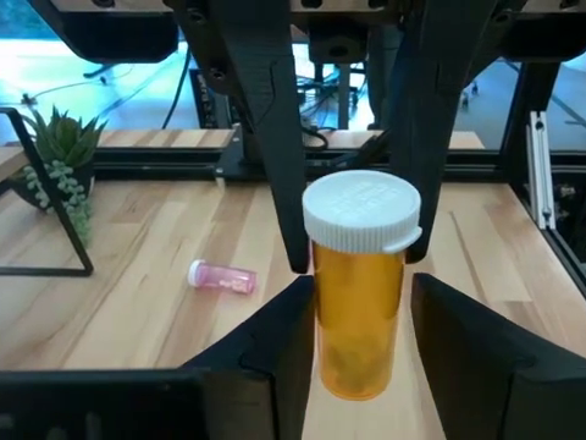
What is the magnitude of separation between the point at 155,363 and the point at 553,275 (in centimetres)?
39.9

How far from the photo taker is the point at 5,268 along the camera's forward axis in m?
0.459

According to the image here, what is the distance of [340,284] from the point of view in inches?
3.51

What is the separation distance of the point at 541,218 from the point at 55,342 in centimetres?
53.9

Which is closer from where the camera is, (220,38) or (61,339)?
(220,38)

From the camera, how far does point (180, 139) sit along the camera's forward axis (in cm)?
72.3

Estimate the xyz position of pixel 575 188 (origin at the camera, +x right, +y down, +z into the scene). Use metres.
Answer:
(0.411, -0.046, 0.538)

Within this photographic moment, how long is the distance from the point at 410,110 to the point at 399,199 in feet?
0.092

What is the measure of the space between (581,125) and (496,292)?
10.578ft

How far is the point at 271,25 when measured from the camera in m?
0.096

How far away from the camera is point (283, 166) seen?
0.098 m

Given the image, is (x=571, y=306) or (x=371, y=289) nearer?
(x=371, y=289)

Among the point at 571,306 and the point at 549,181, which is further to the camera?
the point at 549,181

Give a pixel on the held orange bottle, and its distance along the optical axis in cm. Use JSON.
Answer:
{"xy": [359, 304], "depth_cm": 9.1}

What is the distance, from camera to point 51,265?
45.8 cm

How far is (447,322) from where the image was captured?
7.8 centimetres

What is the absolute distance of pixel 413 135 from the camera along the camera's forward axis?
0.322 feet

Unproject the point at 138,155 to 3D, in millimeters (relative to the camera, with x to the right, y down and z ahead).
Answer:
(-240, -100, 641)
